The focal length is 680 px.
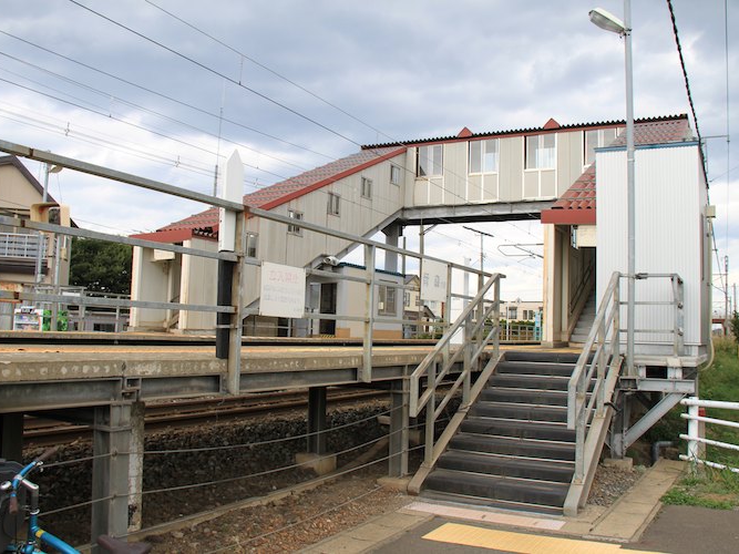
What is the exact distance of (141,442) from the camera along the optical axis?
4.72 metres

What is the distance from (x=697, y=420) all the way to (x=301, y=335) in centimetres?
1760

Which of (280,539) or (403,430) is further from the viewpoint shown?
(403,430)

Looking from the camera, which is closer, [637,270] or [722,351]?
[637,270]

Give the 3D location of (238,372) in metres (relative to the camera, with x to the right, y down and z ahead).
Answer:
(-0.99, 0.73, 5.17)

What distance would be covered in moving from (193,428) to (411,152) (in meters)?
21.2

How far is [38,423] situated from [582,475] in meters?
7.03

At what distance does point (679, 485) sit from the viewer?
7.35 m

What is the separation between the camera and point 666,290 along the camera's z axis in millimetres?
10687

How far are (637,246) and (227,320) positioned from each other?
800 centimetres

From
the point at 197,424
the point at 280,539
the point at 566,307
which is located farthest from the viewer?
the point at 566,307

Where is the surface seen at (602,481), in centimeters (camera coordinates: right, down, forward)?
(273, 240, 792)

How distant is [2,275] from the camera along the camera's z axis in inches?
899

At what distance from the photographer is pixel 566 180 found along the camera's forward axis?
2608 cm

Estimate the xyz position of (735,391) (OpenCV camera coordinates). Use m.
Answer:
(11.22, 3.52, 20.65)

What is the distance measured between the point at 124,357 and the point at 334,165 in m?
25.4

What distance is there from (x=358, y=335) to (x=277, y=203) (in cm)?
513

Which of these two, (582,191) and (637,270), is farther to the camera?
(582,191)

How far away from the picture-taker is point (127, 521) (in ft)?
14.6

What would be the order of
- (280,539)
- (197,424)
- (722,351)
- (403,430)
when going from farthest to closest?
1. (722,351)
2. (197,424)
3. (403,430)
4. (280,539)

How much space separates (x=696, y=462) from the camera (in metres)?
7.87

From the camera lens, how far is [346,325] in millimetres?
23052

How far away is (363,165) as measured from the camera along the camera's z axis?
26197mm
